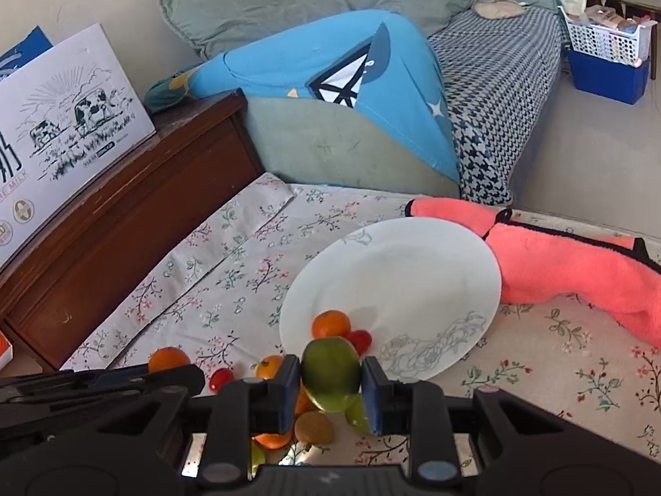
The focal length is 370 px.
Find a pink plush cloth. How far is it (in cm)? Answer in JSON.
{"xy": [540, 263], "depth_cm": 26.9}
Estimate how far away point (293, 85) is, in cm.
43.9
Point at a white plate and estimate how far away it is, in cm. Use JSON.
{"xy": [420, 283], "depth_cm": 33.4}
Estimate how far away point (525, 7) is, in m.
1.116
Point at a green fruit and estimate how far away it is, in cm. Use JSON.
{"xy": [329, 363], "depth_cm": 13.2}
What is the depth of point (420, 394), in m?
0.089
